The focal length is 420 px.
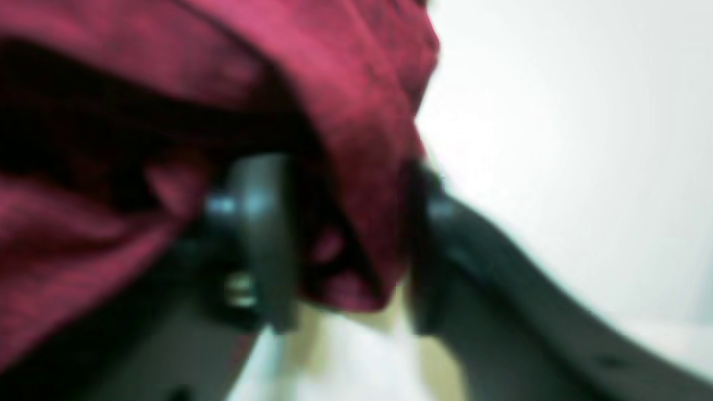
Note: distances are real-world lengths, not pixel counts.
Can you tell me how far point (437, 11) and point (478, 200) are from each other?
7.0cm

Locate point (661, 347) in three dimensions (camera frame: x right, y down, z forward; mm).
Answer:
(127, 61, 174)

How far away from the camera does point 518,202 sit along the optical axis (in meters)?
0.159

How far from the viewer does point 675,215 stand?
18.5cm

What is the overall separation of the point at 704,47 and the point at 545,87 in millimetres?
100

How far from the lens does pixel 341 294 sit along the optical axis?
121 mm

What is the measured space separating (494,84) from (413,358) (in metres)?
0.104

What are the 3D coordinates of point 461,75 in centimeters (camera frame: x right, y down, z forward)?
(3.8, -4.6, 15.7)

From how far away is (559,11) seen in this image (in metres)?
0.175

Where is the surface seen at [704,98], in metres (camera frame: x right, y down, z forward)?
(0.162, -0.048, 0.199)

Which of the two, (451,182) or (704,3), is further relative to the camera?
(704,3)

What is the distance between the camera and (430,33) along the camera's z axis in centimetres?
14.4

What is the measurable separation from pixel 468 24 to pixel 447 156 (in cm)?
5.2

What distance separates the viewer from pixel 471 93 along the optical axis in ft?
0.516

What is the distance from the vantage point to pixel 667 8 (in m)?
0.197

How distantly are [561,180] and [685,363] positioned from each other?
0.099 metres

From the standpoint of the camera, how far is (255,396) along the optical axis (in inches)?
4.73

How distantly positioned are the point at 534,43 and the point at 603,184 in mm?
64

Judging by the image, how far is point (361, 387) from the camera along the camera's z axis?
13.1cm
